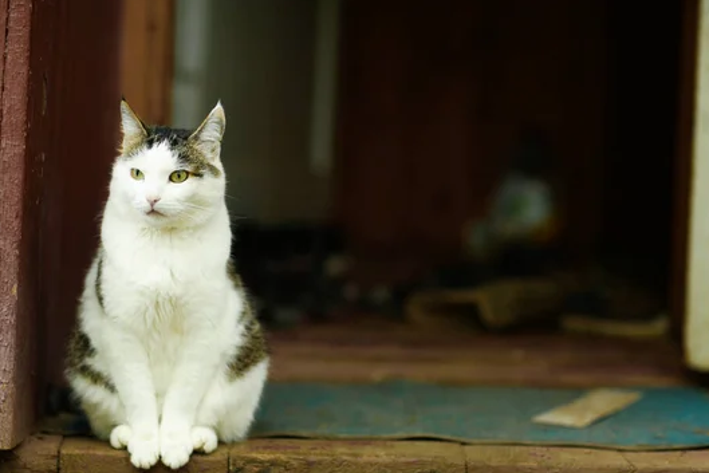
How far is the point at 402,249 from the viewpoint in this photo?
6960 millimetres

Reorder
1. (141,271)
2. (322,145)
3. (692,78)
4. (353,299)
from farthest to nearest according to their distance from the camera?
(322,145), (353,299), (692,78), (141,271)

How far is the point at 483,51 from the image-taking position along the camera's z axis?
6960 mm

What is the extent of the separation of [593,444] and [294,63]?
4172mm

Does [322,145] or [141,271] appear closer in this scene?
[141,271]

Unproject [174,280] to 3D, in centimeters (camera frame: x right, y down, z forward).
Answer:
(-46, 11, 241)

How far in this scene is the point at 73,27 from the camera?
116 inches

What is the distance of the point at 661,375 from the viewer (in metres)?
3.70

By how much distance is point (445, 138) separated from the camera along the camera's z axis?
6.97 metres

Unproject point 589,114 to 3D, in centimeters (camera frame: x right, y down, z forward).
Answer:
(175, -91, 713)

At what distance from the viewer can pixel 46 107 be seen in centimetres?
266

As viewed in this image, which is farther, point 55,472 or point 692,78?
point 692,78

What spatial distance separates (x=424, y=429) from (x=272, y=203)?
345 centimetres

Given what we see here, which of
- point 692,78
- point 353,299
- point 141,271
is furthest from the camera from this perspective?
point 353,299

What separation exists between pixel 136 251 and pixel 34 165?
0.42 m

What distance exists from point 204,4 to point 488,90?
2.74 meters

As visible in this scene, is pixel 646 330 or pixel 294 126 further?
pixel 294 126

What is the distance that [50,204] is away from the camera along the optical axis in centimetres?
279

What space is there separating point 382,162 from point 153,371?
4539mm

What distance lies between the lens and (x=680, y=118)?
411cm

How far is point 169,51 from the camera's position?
3559mm

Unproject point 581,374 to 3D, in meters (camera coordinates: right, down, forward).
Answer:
(0.88, 0.54, 3.71)

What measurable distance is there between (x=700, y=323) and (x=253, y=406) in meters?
1.69
